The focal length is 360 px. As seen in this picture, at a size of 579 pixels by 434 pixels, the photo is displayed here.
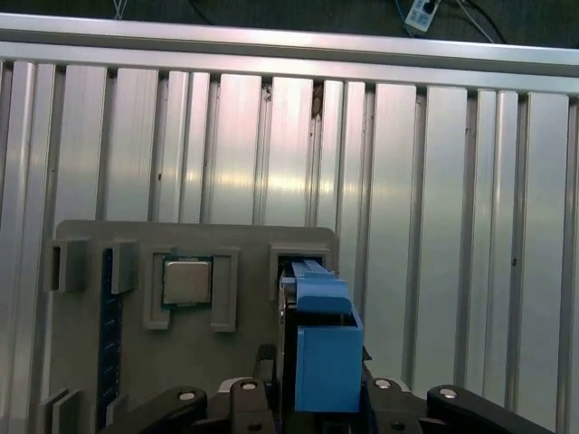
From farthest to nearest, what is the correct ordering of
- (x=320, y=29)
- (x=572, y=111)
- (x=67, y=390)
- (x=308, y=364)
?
(x=320, y=29)
(x=572, y=111)
(x=67, y=390)
(x=308, y=364)

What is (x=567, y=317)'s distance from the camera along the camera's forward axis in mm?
273

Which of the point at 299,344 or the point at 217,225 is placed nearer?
the point at 299,344

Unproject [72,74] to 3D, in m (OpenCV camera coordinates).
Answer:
(-0.167, -0.114, 0.275)

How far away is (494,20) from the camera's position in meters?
1.15

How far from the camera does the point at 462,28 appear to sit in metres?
1.14

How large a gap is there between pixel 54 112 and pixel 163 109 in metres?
0.08

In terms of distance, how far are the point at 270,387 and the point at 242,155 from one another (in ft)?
0.61

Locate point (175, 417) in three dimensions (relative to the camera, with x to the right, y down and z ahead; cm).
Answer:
(-3.1, 5.4, 9.8)

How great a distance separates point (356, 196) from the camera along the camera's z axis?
10.79 inches

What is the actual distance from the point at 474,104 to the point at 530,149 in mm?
56

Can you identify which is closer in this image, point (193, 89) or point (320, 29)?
point (193, 89)

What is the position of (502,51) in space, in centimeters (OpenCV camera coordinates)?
(16.7, -13.2, 27.6)

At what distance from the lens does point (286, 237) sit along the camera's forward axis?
26.3 centimetres

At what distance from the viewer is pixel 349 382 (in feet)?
0.38

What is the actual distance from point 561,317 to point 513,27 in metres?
1.24

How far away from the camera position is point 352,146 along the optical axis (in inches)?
10.83

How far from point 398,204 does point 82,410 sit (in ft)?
0.91

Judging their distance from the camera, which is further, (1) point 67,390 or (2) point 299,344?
(1) point 67,390

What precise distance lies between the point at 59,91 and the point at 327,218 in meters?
0.23

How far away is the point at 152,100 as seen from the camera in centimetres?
27.5

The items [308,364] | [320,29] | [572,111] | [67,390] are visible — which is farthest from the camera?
[320,29]

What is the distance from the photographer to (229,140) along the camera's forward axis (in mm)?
275
